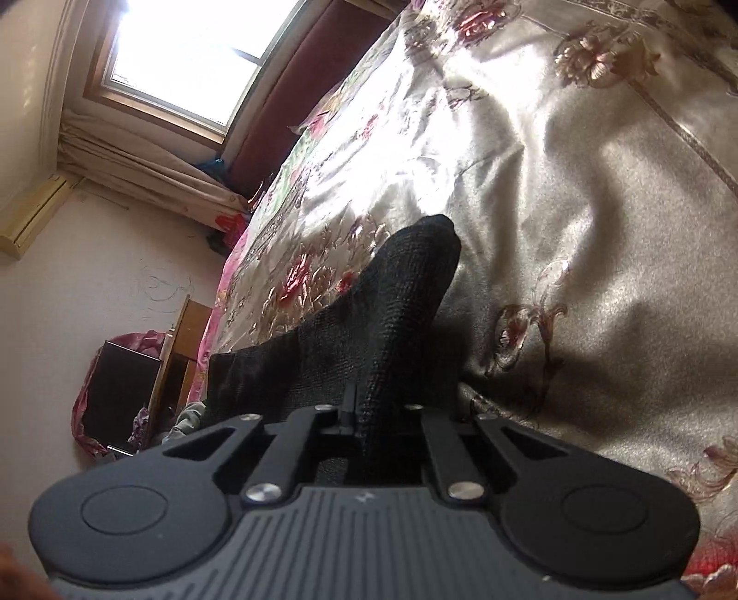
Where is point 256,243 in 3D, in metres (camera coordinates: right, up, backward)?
(-0.339, 0.209, -1.016)

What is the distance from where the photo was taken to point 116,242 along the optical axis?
205.5 centimetres

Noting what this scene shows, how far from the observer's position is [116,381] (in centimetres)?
154.3

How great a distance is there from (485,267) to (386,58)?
0.67 meters

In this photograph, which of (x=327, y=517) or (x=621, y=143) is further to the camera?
(x=621, y=143)

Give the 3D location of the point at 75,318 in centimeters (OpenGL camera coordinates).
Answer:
(-185.8, -5.0, -162.0)

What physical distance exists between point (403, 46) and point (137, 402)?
1.95 m

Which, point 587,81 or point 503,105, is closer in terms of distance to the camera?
point 587,81

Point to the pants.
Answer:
(392,300)

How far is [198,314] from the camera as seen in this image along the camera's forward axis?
1754 mm

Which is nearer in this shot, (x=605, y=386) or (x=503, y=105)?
(x=605, y=386)

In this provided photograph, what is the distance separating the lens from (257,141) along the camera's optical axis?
2.05 m

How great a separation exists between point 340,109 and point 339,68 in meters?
1.27

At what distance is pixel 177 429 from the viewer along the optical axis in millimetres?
520

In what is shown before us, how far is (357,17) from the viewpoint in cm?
140.4

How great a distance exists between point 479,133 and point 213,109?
2.58 m

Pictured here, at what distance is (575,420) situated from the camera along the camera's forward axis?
0.369 ft

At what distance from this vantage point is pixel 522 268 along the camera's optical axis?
167mm

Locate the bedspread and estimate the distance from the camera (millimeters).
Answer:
(576, 208), 143 millimeters
